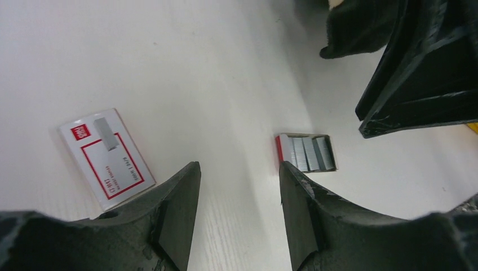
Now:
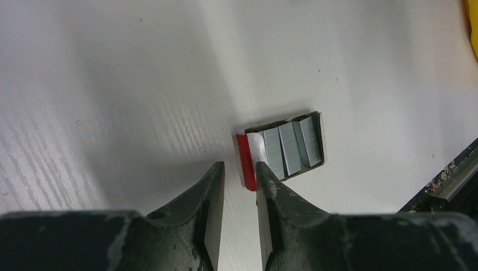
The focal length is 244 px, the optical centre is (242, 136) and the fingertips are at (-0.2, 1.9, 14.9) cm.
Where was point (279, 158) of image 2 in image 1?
[303, 157]
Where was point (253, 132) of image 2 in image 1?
[287, 136]
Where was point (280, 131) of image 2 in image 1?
[303, 140]
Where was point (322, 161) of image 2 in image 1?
[335, 168]
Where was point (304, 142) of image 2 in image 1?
[320, 152]
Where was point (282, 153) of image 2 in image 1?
[305, 154]
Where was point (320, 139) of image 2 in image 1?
[332, 153]
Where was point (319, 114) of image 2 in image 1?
[329, 137]
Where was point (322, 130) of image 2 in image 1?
[333, 148]
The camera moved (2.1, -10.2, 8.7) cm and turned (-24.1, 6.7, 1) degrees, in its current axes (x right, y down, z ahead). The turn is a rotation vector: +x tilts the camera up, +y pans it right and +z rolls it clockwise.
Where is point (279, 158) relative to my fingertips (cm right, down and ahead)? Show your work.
Same point in image 1: (303, 157)
Lens distortion: small
With the camera's turn undone = (303, 157) rotated by (24.1, -6.7, -1) degrees = (275, 51)
Disparity in y = 51 - 158 = -107 px
Pixels from centre = 51 - 136 = -85 px
Depth = (focal length * move down - pixels from centre * move ahead) / disparity = (244 * (-10.2) - (-85) * 8.7) / (-107) = (-2488.8 - (-739.5)) / (-107) = -1749.3 / (-107) = 16.3 cm
Right of the camera = (x - centre x) * depth / focal length = (279 - 242) * 16.3 / 244 = 2.5 cm
Down from the camera = (y - centre y) * depth / focal length = (158 - 136) * 16.3 / 244 = 1.5 cm
Offset = (right, down, depth) - fingertips = (2.5, 1.5, 16.3) - (-0.2, 1.9, 14.9) = (2.7, -0.4, 1.4) cm
If I closed now, would that point be between the fingertips? maybe
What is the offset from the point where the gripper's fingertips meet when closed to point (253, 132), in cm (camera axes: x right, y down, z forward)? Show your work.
Same point in image 1: (287, 136)
Lens distortion: small
With the camera's turn undone = (287, 136) rotated by (24.1, -6.7, -1) degrees = (259, 27)
Disparity in y = 27 - 132 = -105 px
Pixels from centre = 27 - 136 = -109 px
Depth = (focal length * move down - pixels from centre * move ahead) / disparity = (244 * (-10.2) - (-109) * 8.7) / (-105) = (-2488.8 - (-948.3)) / (-105) = -1540.5 / (-105) = 14.7 cm
Right of the camera = (x - centre x) * depth / focal length = (253 - 242) * 14.7 / 244 = 0.7 cm
Down from the camera = (y - centre y) * depth / focal length = (132 - 136) * 14.7 / 244 = -0.2 cm
Offset = (right, down, depth) - fingertips = (0.7, -0.2, 14.7) - (-0.2, 1.9, 14.9) = (0.9, -2.1, -0.2) cm
If I closed now, would that point be between the fingertips? maybe
